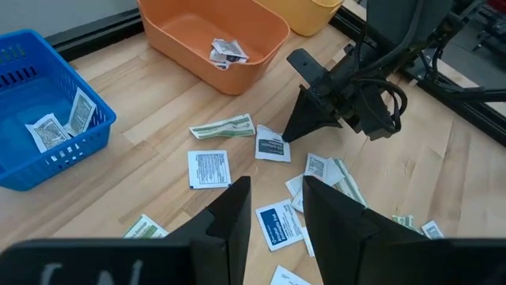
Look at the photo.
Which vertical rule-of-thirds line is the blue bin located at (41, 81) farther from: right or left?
Right.

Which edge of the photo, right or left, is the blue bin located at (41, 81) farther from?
Right.

